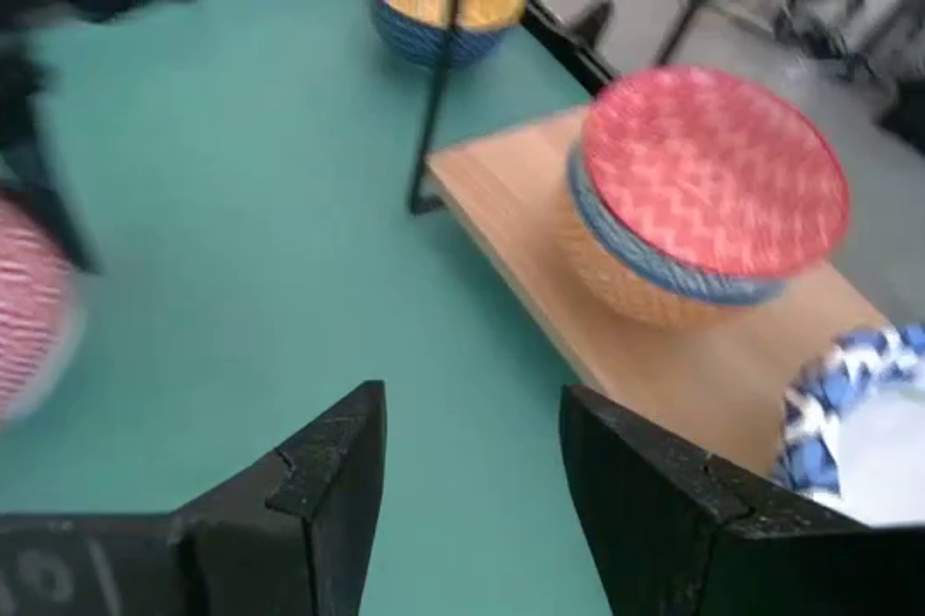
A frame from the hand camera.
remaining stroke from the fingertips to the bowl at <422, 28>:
0.357 metres
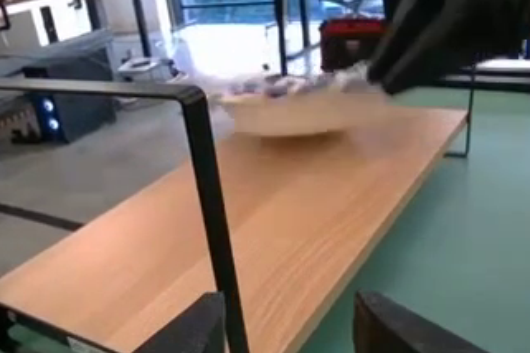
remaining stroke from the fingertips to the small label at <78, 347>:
0.159 metres
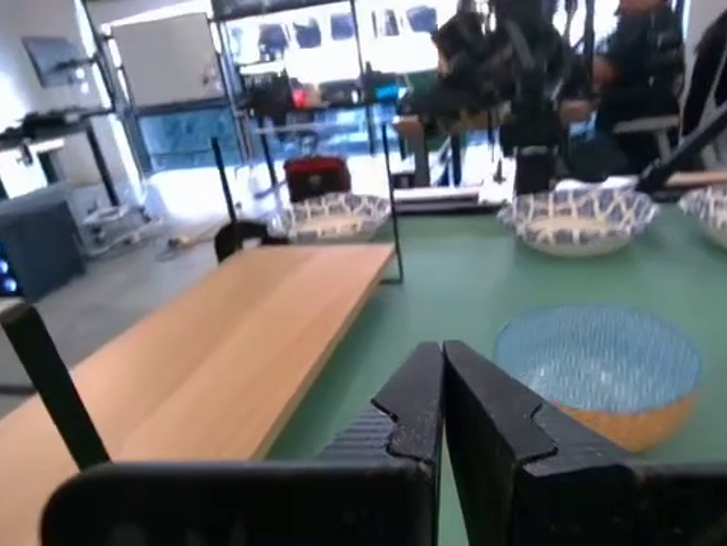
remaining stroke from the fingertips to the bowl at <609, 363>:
0.206 metres
